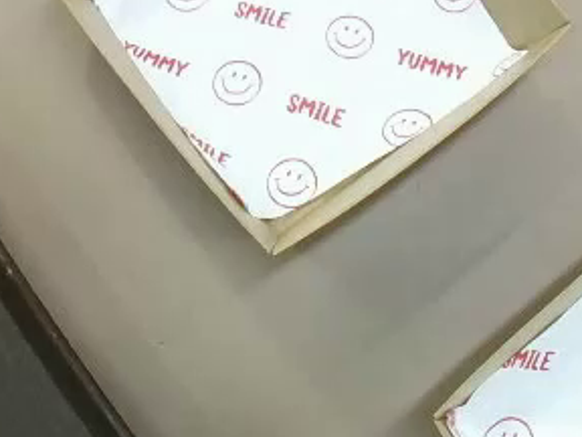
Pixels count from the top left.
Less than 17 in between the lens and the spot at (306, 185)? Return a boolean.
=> True
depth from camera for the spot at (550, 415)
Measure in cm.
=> Roughly 23.5 cm.
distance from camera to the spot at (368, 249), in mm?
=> It's roughly 249 mm from the lens.
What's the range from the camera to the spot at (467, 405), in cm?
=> The spot at (467, 405) sits about 23.6 cm away.
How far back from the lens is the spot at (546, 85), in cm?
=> Somewhere near 26.0 cm.
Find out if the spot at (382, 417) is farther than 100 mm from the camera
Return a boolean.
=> True
